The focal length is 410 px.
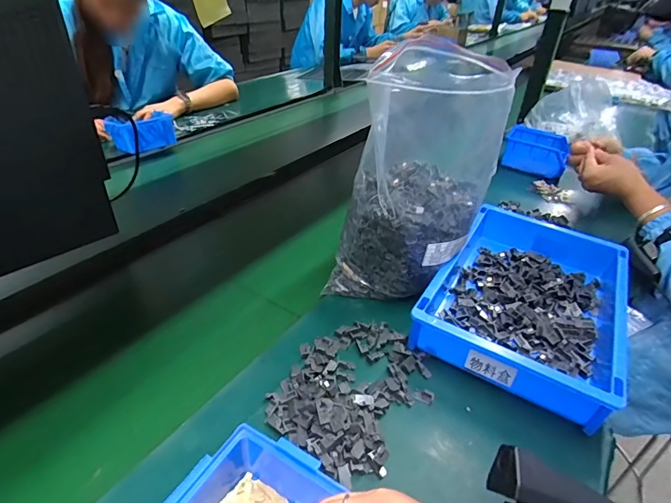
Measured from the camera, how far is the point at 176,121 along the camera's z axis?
1.174m

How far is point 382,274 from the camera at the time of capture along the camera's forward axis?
52.6cm

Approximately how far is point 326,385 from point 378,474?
101mm

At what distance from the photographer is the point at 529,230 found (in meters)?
0.657

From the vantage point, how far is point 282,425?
1.298 ft

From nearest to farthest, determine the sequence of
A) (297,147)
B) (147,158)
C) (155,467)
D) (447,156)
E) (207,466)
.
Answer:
(207,466), (155,467), (447,156), (147,158), (297,147)

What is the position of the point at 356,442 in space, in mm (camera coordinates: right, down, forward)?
(19, 178, 384)

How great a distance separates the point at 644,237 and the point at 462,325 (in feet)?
1.196

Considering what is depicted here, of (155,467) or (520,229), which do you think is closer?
(155,467)

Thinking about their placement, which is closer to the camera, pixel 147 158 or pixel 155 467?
pixel 155 467

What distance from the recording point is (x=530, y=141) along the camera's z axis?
93.0 centimetres

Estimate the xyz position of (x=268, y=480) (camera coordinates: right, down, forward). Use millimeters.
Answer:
(-59, 199, 357)

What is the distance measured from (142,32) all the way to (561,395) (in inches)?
54.89

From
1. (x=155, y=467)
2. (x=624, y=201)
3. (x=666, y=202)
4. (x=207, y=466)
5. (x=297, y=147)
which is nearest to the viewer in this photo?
(x=207, y=466)

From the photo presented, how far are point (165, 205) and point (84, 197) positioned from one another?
18.13 inches

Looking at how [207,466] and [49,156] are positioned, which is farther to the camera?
[49,156]

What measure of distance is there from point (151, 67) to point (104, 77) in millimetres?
143

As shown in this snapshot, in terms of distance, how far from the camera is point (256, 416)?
0.410m

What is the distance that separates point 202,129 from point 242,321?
0.801 m

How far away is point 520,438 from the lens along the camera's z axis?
1.378 ft

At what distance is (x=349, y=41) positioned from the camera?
2230 mm

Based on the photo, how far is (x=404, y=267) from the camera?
51.0 centimetres

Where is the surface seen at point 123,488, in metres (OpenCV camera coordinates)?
(-0.182, 0.204, 0.354)
